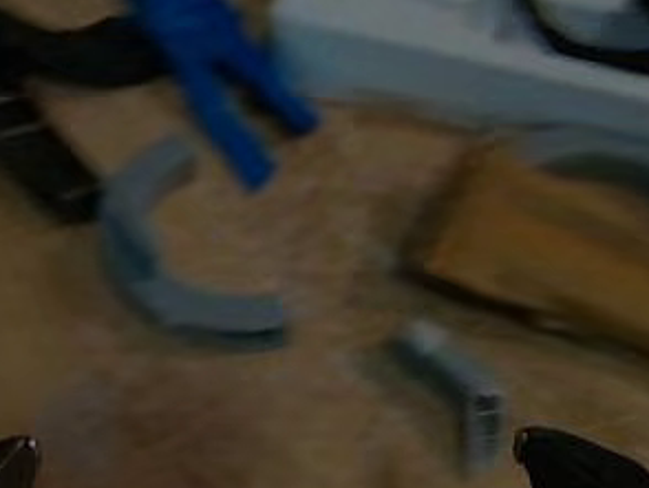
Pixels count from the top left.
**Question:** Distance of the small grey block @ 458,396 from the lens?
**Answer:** 193 millimetres

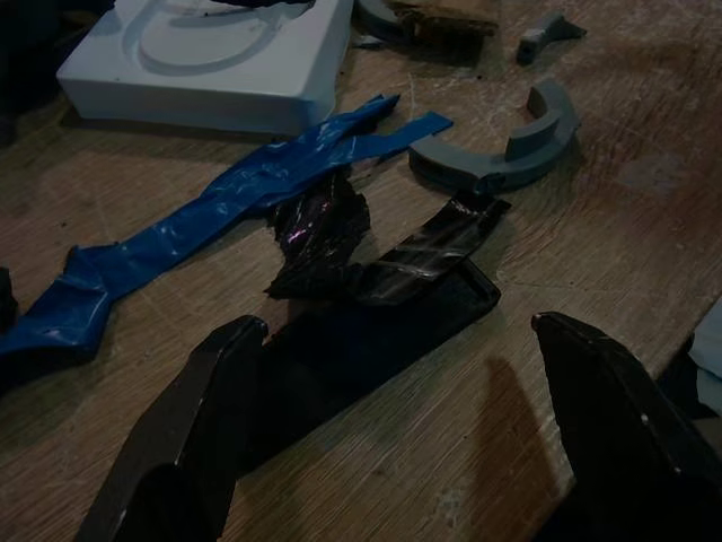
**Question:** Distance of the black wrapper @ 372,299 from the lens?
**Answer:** 126 millimetres

